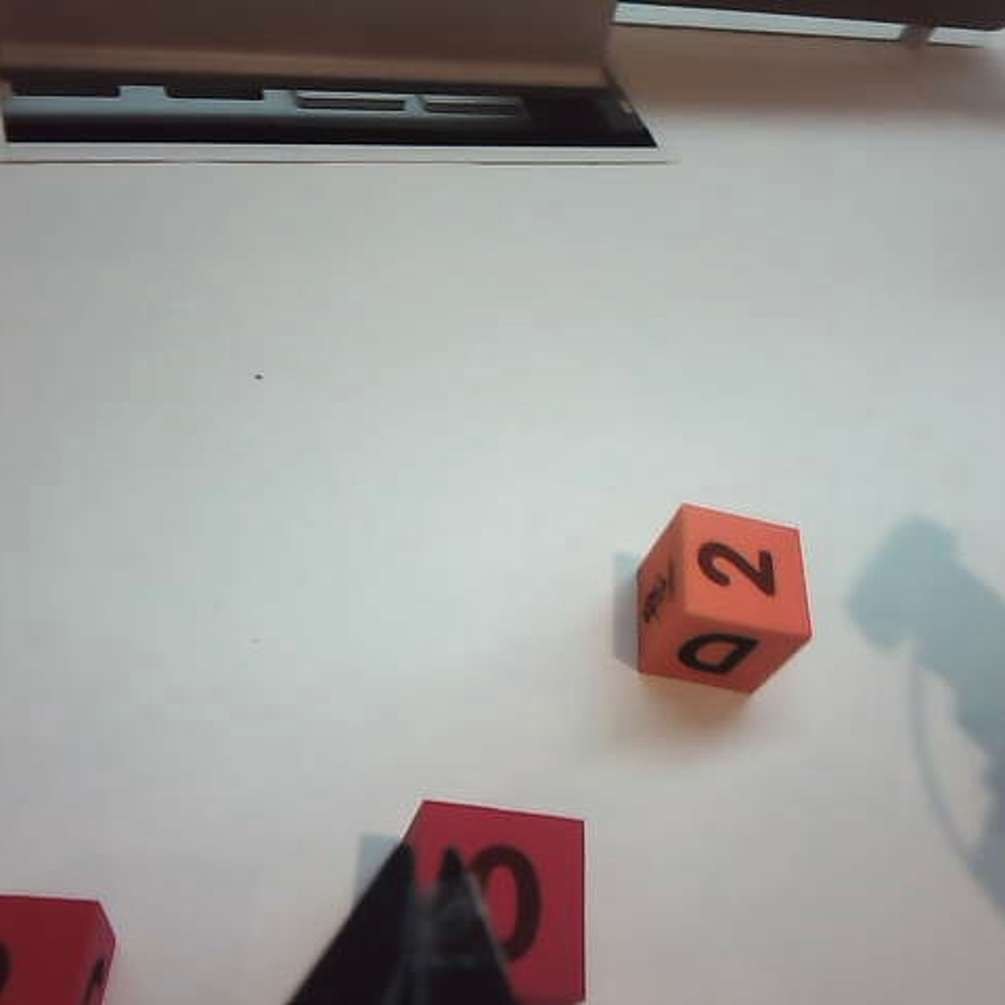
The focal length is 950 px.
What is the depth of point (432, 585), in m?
0.39
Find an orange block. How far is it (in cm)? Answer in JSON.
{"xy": [723, 608], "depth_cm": 35.0}
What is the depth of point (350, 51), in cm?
58.9
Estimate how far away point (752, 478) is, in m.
0.47
